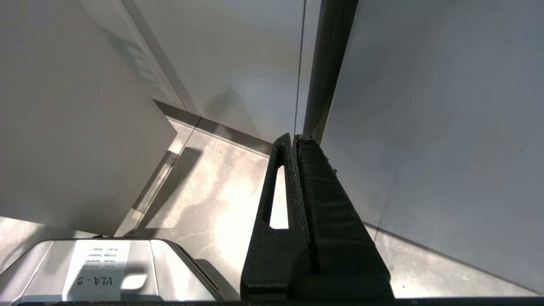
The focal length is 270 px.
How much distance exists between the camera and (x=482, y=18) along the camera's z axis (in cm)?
14.5

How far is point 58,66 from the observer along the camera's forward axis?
0.28 metres

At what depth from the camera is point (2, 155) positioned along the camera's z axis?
0.27 metres

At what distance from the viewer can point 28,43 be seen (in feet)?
0.83
